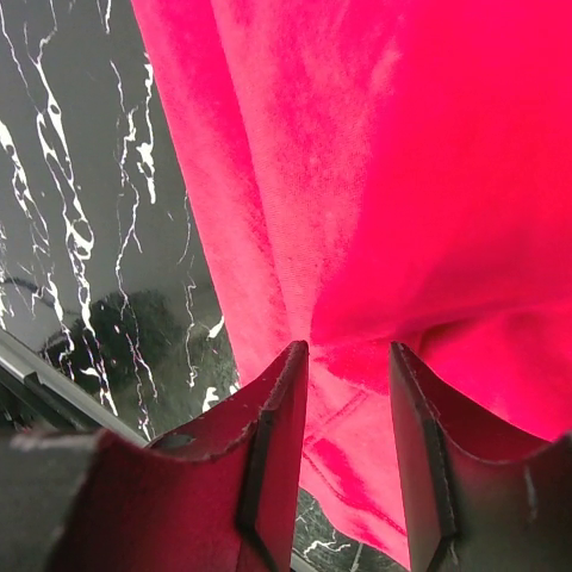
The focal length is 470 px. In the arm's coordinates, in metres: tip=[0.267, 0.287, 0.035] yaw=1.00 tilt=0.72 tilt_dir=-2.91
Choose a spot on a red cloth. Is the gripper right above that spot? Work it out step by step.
Red cloth: at (467, 155)
Spot straight below the gripper: (353, 347)
Offset right in the image ~ 0.032 m
Offset up in the image ~ 0.061 m
Image right, in the arm's axes = (cos(yaw), sin(yaw)) = (cos(1.00), sin(1.00)) = (0.540, 0.841)
Image up, in the arm's axes = (-sin(yaw), cos(yaw)) = (-0.841, 0.540)
Move = offset right * image right + offset up * image up = 0.032 * (0.540, 0.841) + 0.061 * (-0.841, 0.540) = (-0.034, 0.060) m
New position = tip + move = (0.267, 0.287) + (-0.034, 0.060) = (0.233, 0.347) m
Distance to move = sqrt((-0.034)**2 + 0.060**2) = 0.069 m
Lined up (within 0.02 m)? 0.069 >= 0.02, so no
